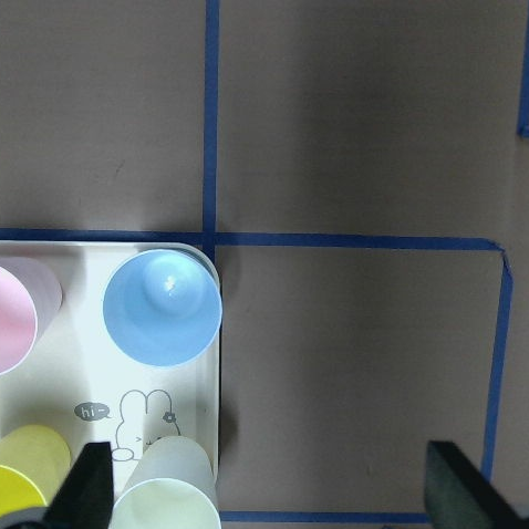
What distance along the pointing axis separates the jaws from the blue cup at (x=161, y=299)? Approx. 24.5 centimetres
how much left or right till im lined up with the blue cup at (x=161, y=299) 7.2 centimetres left
